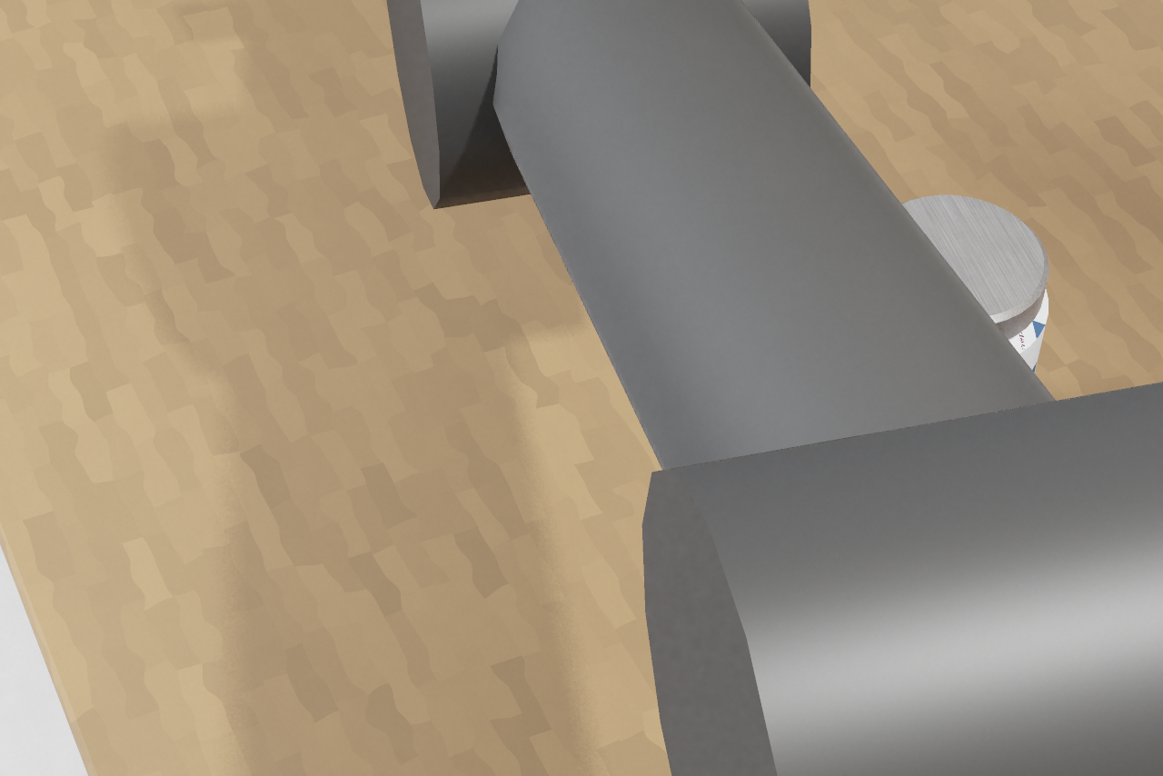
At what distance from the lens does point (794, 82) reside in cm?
53.4

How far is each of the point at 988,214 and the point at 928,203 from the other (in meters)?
0.021

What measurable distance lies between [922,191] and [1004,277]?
19.3 cm

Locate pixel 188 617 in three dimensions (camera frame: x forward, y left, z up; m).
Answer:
(0.786, 0.140, -0.082)

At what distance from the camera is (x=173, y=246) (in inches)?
35.89

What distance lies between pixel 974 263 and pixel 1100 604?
0.416 m

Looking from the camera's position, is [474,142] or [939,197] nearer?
[474,142]

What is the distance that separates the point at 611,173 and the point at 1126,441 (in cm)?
17.8

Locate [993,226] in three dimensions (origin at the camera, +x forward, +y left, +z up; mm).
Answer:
(764, -142, 56)

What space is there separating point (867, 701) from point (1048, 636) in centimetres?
3.1

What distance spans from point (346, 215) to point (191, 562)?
0.187m

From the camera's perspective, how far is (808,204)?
0.467 m

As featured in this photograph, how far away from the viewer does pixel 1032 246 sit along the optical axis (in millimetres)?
757

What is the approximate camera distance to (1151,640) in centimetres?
34.5

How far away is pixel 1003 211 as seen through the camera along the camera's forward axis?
76.9 cm

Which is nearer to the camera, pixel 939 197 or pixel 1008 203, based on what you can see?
pixel 939 197

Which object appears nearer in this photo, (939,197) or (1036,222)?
(939,197)

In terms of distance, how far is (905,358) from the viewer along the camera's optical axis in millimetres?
414

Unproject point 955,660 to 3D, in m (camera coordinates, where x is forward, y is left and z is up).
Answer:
(0.341, -0.058, -0.042)

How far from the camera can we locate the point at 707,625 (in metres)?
0.368

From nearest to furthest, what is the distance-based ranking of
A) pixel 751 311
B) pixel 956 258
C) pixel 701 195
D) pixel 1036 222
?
pixel 751 311 < pixel 701 195 < pixel 956 258 < pixel 1036 222

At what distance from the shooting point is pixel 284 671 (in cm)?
77.1

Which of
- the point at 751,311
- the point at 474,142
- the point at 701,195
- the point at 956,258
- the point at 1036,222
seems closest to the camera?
the point at 751,311
